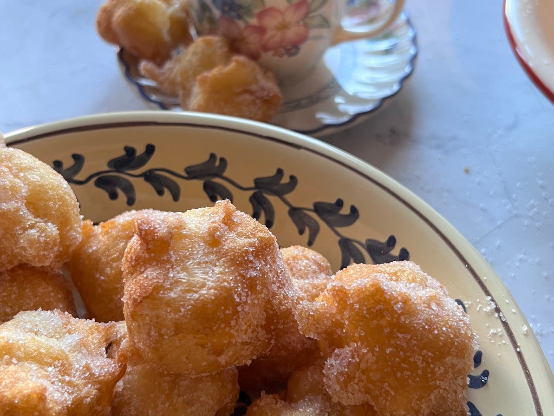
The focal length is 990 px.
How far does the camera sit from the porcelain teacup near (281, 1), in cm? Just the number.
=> 42.8
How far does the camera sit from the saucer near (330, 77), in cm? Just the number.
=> 46.1
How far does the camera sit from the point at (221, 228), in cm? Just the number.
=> 32.3
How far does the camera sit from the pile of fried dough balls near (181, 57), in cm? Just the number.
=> 44.4
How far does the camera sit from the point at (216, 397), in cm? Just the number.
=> 32.2
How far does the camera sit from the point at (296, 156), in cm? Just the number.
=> 37.8
